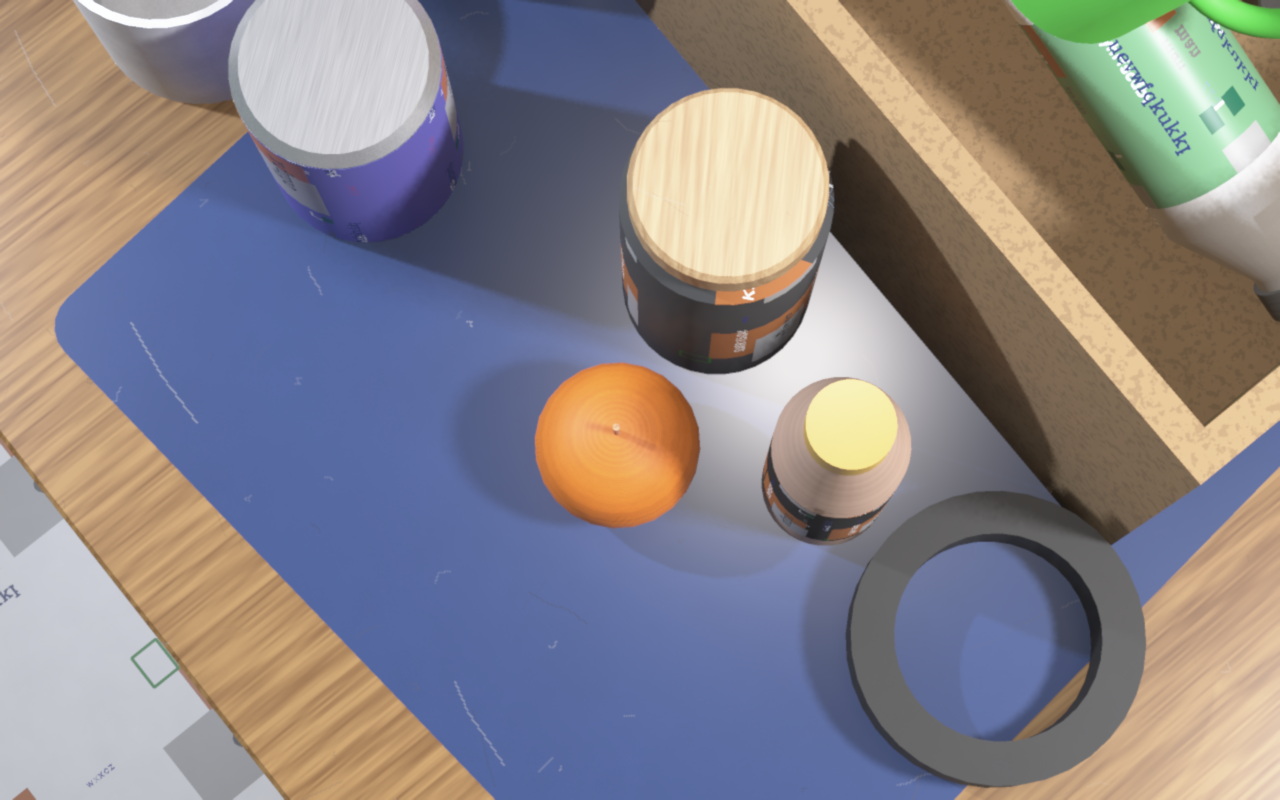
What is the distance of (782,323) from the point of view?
34.21 inches

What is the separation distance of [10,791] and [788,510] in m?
1.03

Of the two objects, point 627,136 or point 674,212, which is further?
point 627,136

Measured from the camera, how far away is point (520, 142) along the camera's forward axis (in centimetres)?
94.6

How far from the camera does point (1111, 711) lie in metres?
0.88

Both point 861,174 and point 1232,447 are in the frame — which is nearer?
point 1232,447

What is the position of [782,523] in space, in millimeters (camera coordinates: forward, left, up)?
(905, -53, -46)

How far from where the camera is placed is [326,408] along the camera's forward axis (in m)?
0.93

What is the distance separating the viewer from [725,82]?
92.1cm

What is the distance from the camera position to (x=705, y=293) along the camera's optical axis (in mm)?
805

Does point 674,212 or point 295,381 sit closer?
point 674,212

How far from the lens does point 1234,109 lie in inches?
33.88

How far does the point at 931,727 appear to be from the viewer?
0.88 m

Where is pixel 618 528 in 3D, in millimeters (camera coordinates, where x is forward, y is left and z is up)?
(918, 8, -49)

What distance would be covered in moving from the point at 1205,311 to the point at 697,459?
0.679 ft

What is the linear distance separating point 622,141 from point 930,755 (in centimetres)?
26.4

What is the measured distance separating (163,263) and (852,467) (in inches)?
11.87
